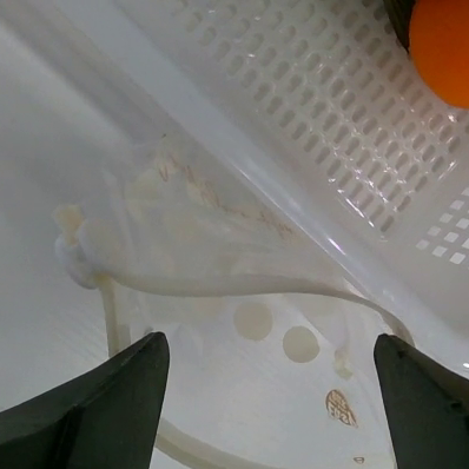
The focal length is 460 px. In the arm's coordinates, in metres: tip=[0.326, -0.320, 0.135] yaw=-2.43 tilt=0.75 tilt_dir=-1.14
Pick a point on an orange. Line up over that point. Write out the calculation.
Orange: pixel (461, 38)
Going straight down, the gripper lands at: (225, 291)
Error right in the image: about 0.101 m
Error up in the image: about 0.124 m
Image right, in the arm's axes = (cos(yaw), sin(yaw)) = (cos(-2.43), sin(-2.43)) = (-0.757, -0.653)
Image up, in the arm's axes = (-sin(yaw), cos(yaw)) = (0.653, -0.757)
Move = error right * image right + error up * image up = 0.101 * (-0.757, -0.653) + 0.124 * (0.653, -0.757) = (0.005, -0.160) m
Goal = tip + move = (0.326, -0.320) + (0.005, -0.160) = (0.331, -0.480) m
Distance to move = sqrt(0.005^2 + (-0.160)^2) = 0.160 m
Lined up before the move (within 0.02 m)? 0.160 >= 0.02, so no
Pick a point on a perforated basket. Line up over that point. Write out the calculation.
Perforated basket: pixel (416, 189)
Going straight down, the gripper lands at: (225, 291)
Error right in the image: about 0.117 m
Error up in the image: about 0.060 m
Image right, in the arm's axes = (cos(yaw), sin(yaw)) = (cos(-2.43), sin(-2.43)) = (-0.757, -0.653)
Image up, in the arm's axes = (-sin(yaw), cos(yaw)) = (0.653, -0.757)
Move = error right * image right + error up * image up = 0.117 * (-0.757, -0.653) + 0.060 * (0.653, -0.757) = (-0.049, -0.122) m
Goal = tip + move = (0.326, -0.320) + (-0.049, -0.122) = (0.277, -0.442) m
Distance to move = sqrt((-0.049)^2 + (-0.122)^2) = 0.131 m
Lined up before the move (within 0.02 m)? 0.131 >= 0.02, so no
